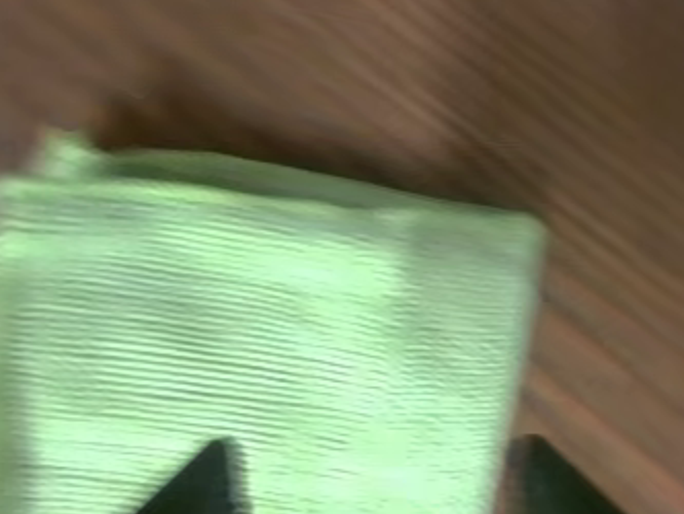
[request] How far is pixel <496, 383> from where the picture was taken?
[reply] ~8.5 in
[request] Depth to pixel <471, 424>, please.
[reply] ~8.5 in
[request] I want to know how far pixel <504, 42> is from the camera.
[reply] ~8.2 in
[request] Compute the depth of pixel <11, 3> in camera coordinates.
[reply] ~7.6 in
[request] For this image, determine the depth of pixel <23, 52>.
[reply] ~7.6 in
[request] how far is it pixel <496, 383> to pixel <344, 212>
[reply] ~3.0 in
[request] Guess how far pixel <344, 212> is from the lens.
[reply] ~7.8 in
